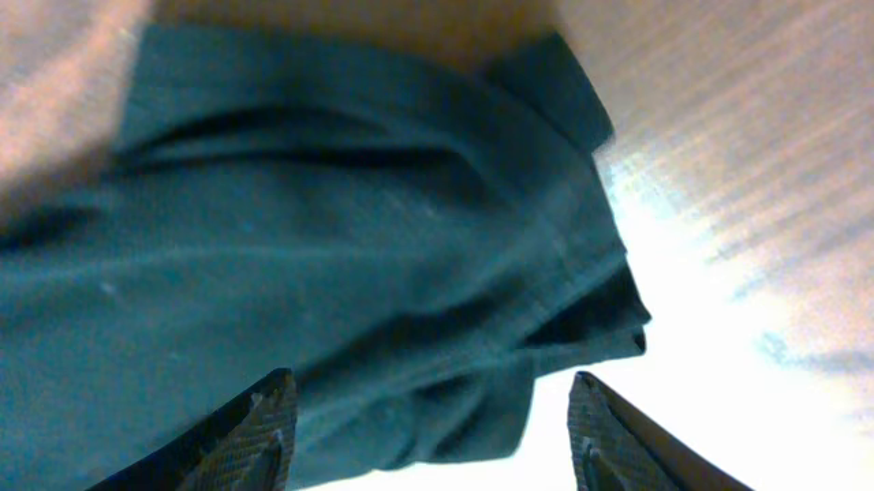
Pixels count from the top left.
* **the dark fabric at column 342, row 225 depth estimate:** 124 millimeters
* **side offset from the fingertips to the dark fabric at column 342, row 225:** 26 millimeters left
* **the dark fabric at column 342, row 225 vert. offset from the tool axis, wrist cam:** 24 millimeters up
